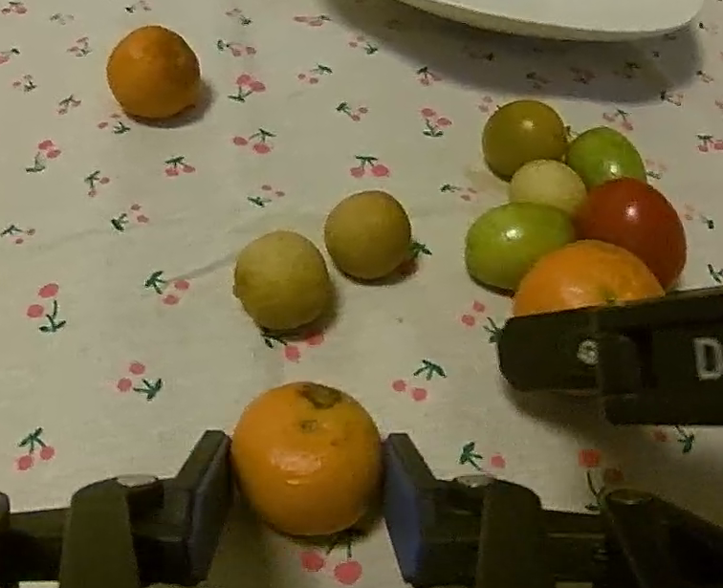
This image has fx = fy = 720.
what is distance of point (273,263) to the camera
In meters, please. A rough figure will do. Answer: 0.19 m
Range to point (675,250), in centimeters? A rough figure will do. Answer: 21 cm
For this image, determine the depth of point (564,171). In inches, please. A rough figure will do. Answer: 9 in
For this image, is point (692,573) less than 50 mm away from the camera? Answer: No
